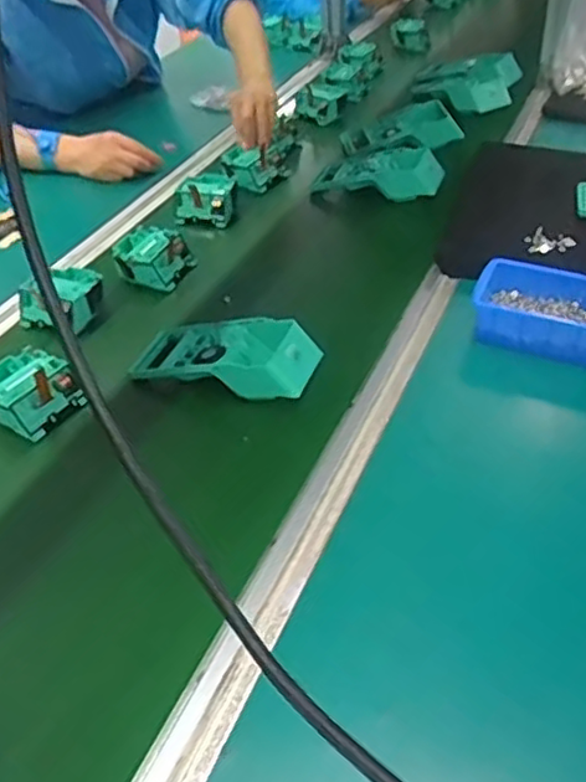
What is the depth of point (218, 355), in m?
0.729
